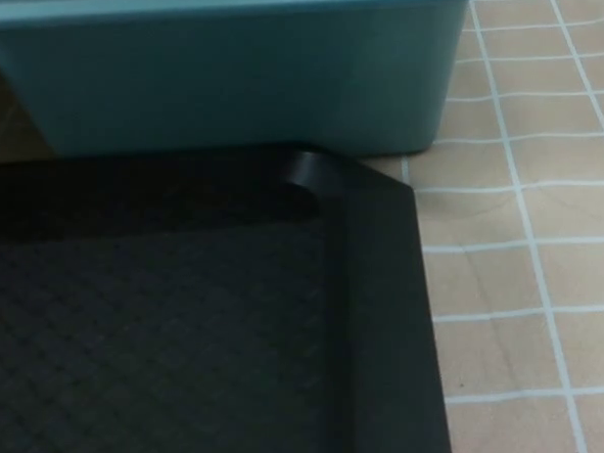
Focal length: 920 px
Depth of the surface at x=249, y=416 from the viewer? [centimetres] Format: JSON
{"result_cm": 30.1}
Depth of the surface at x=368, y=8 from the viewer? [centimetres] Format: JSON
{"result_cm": 34.4}
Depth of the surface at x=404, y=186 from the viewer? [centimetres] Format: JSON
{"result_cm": 34.6}
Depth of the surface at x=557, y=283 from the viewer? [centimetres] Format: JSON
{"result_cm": 33.8}
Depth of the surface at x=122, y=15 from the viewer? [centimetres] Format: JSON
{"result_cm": 35.0}
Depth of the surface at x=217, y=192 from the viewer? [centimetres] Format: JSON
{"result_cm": 40.1}
